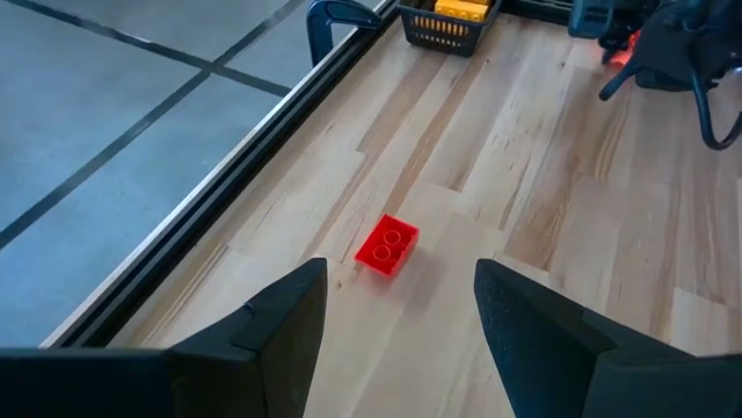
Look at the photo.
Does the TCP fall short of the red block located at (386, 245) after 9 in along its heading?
nope
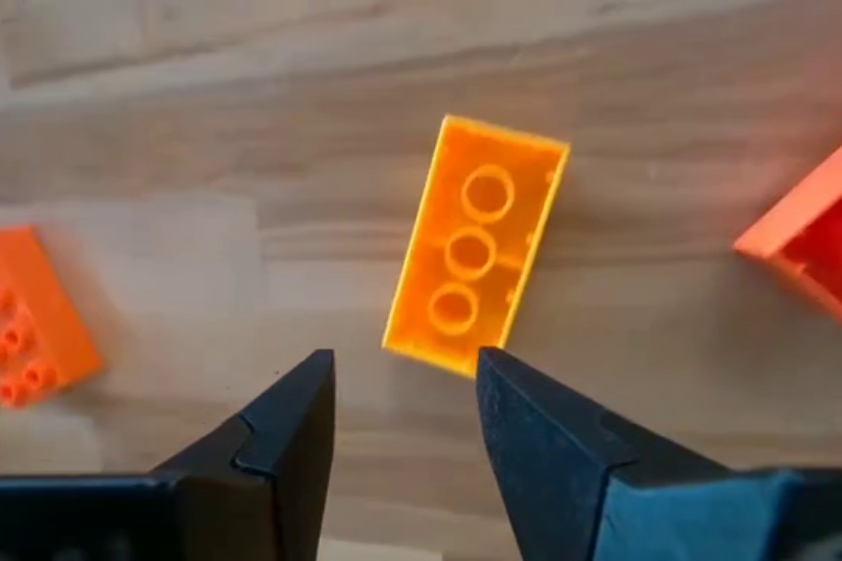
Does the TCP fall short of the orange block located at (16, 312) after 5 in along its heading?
nope
